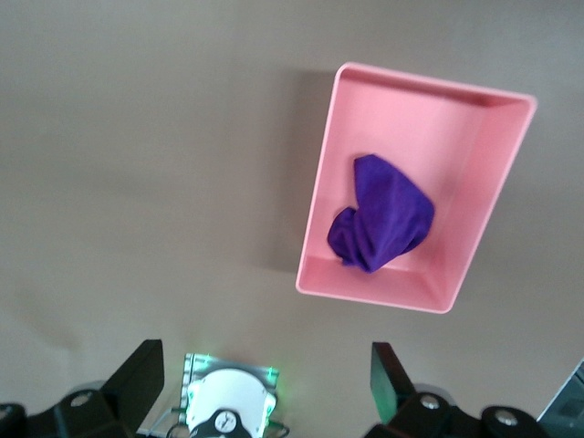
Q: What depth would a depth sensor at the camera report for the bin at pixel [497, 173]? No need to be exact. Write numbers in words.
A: Four hundred fifty-nine millimetres.
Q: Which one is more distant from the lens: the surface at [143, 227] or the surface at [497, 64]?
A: The surface at [143, 227].
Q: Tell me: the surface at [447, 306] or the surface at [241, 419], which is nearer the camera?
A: The surface at [447, 306].
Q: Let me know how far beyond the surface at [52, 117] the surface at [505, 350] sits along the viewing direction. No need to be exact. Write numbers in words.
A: One hundred fifty-six millimetres.
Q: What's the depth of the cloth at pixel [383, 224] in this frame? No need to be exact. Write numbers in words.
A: Five hundred twenty-eight millimetres.
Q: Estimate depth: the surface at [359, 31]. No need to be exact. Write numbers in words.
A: Four hundred seventy-three millimetres.
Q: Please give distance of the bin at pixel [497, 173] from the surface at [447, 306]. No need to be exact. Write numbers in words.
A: Two hundred seven millimetres.
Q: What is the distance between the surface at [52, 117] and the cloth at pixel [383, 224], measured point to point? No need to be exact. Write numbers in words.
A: Five hundred twenty-seven millimetres.
